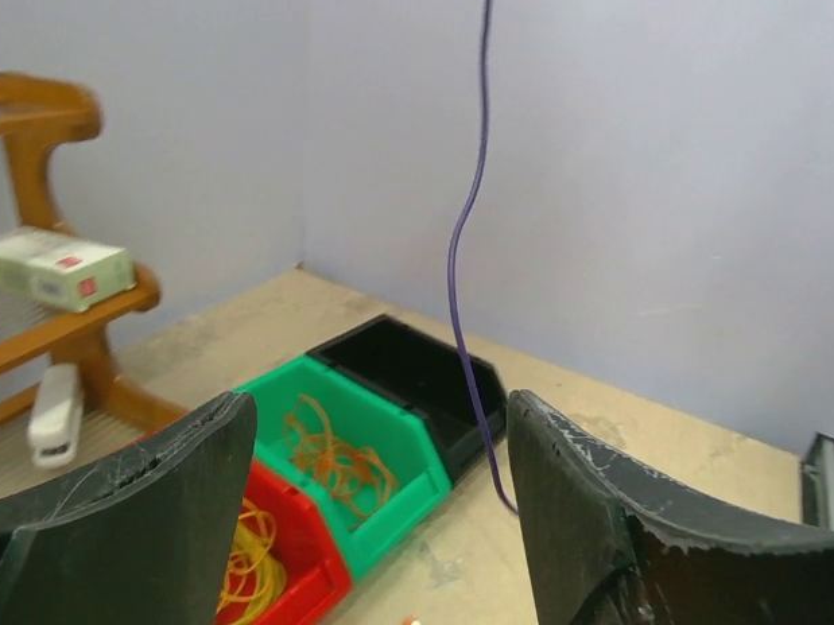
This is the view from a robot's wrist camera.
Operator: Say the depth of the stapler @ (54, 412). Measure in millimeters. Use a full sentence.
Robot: From the viewpoint of this photo, the stapler @ (54, 412) is 477 millimeters away.
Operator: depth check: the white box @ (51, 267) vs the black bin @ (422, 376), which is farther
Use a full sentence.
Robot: Of the white box @ (51, 267) and the black bin @ (422, 376), the more distant from the viewpoint is the black bin.
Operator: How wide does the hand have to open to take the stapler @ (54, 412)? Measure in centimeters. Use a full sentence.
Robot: The stapler @ (54, 412) has a width of 3.9 centimeters.
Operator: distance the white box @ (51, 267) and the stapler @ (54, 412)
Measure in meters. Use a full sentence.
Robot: The vector from the white box @ (51, 267) to the stapler @ (54, 412) has a length of 0.139 meters.
